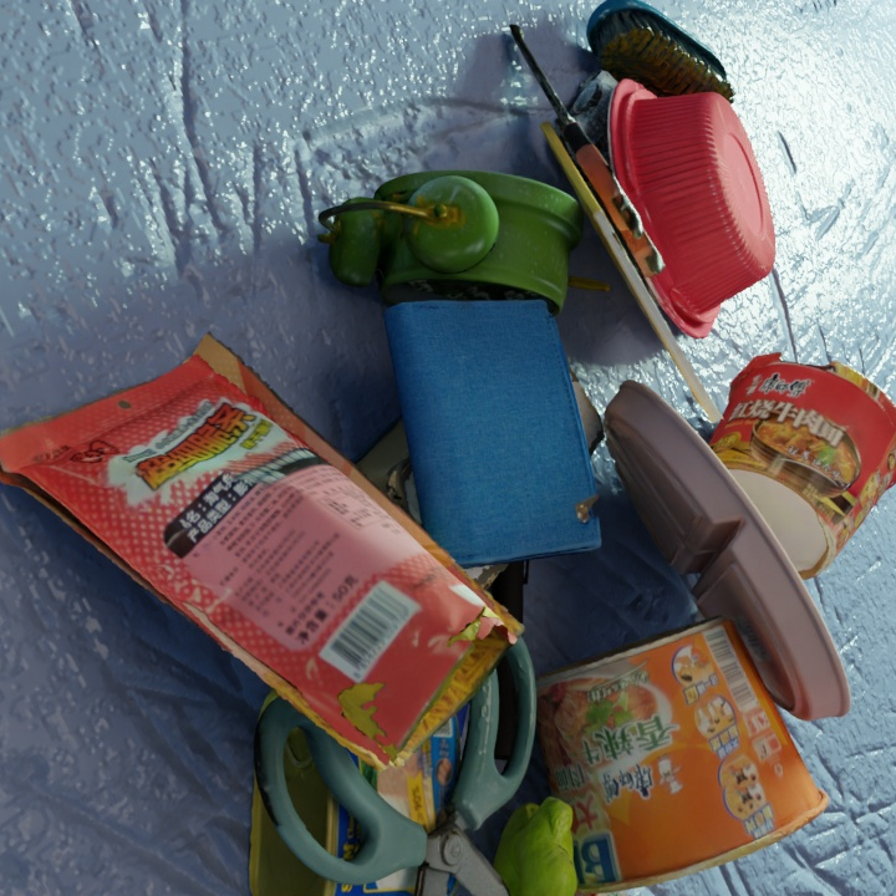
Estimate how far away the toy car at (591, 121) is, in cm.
80.6
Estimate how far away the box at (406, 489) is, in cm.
63.2
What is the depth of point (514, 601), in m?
0.635
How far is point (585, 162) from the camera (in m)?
0.708
